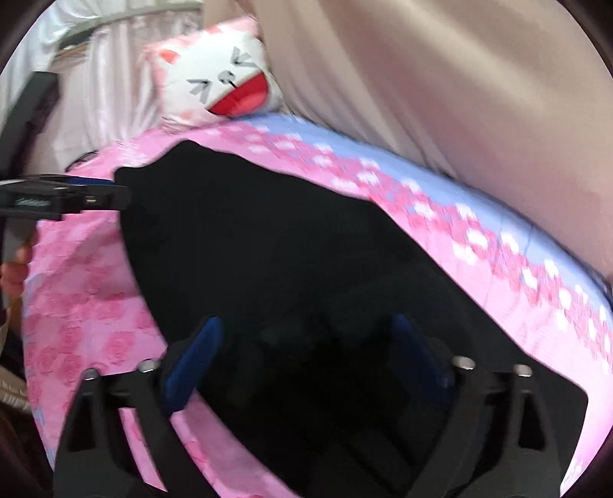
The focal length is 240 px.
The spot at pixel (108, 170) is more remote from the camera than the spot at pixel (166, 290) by 185 mm.
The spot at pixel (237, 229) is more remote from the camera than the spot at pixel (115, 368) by 92 mm.
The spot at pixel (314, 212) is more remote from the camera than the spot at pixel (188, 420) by 119 mm.
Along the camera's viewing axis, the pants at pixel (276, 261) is 192 mm out.
